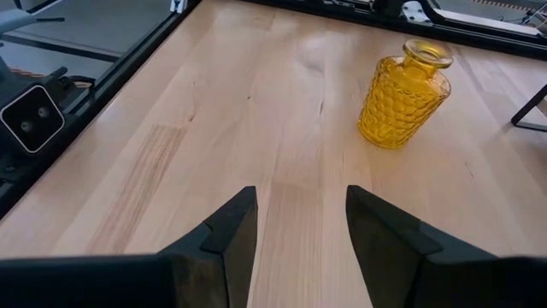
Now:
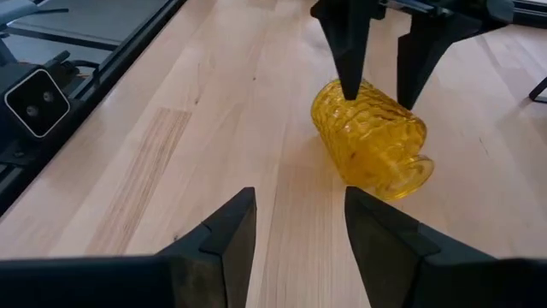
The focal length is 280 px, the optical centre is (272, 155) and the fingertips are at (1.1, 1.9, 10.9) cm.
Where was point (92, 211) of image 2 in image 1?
[83, 228]
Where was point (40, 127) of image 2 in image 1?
[33, 142]
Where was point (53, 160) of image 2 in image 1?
[44, 175]
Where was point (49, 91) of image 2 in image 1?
[44, 107]
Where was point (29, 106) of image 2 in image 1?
[24, 121]
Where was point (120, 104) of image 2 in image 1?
[114, 120]
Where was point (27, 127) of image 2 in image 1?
[20, 143]
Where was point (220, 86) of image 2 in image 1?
[214, 104]
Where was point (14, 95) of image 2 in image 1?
[10, 111]
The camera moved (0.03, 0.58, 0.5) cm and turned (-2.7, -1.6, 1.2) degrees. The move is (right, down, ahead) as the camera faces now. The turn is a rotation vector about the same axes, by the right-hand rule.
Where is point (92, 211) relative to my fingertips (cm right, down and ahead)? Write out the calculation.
Match in image 1: (83, 228)
Lens distortion: small
Corrected for the turn = (83, 228) rotated by (2.7, 1.6, -1.2) degrees = (98, 217)
Disparity in x = 98 - 92 = 6 px, too small to triangulate
Depth ~ 20.2 cm
Right of the camera ~ -13.2 cm
Down from the camera ~ 4.1 cm
Offset = (right, down, depth) - fingertips = (-13.2, 4.1, 20.2) - (1.1, 1.9, 10.9) = (-14.3, 2.2, 9.3) cm
Between the fingers? no
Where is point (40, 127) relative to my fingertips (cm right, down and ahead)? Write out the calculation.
Match in image 1: (33, 142)
Lens distortion: small
Corrected for the turn = (33, 142) rotated by (2.7, 1.6, -1.2) degrees = (45, 134)
Disparity in y = 134 - 127 = 7 px, too small to triangulate
Depth ~ 22.0 cm
Right of the camera ~ -18.5 cm
Down from the camera ~ -2.3 cm
Offset = (right, down, depth) - fingertips = (-18.5, -2.3, 22.0) - (1.1, 1.9, 10.9) = (-19.6, -4.2, 11.1) cm
Between the fingers? no
